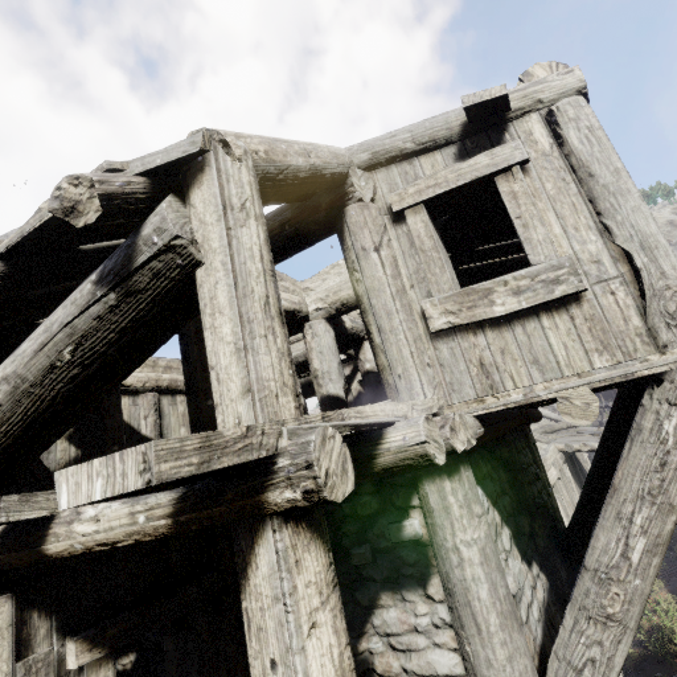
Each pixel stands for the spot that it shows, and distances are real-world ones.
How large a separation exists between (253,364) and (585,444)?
662 inches

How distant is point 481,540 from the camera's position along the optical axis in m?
3.42

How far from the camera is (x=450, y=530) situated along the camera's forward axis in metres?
3.45

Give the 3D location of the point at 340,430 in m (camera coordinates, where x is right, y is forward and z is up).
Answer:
(0.02, 2.10, -0.45)

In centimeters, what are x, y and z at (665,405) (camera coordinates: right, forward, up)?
(239, 292, -49)

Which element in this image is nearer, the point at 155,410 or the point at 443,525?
the point at 443,525

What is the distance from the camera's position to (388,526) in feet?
12.4

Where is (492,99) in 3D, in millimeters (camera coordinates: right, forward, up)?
(1384, 3668, 2136)

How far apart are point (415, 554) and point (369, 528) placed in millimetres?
479

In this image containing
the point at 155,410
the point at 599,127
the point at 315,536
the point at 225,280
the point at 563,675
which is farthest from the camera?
the point at 155,410

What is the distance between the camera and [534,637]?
12.7 feet

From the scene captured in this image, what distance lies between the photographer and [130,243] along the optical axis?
2341 mm

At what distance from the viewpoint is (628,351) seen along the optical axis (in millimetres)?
3152

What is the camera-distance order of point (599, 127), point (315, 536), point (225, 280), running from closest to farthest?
point (315, 536) → point (225, 280) → point (599, 127)

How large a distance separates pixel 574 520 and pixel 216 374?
600cm

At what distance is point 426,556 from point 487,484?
4.19 feet

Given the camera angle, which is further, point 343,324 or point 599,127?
point 343,324

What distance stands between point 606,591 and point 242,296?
10.8 ft

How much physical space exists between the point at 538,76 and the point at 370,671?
568cm

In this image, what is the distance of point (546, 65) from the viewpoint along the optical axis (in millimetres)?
3886

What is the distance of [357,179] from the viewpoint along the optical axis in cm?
448

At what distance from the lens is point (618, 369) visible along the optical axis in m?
3.07

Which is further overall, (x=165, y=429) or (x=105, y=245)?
(x=165, y=429)
